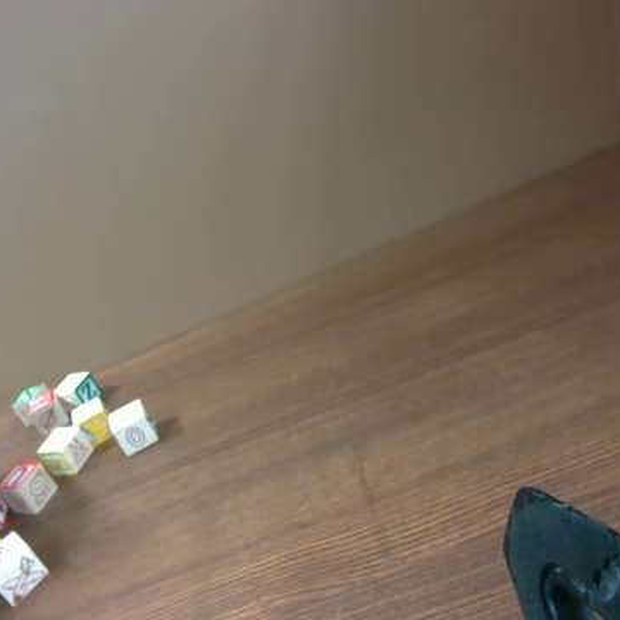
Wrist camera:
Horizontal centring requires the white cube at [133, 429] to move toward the right.
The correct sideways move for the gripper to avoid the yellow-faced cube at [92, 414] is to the right.
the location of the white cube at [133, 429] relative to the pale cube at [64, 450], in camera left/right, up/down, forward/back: 6.0 centimeters right, 2.0 centimeters up and 0.9 centimeters back
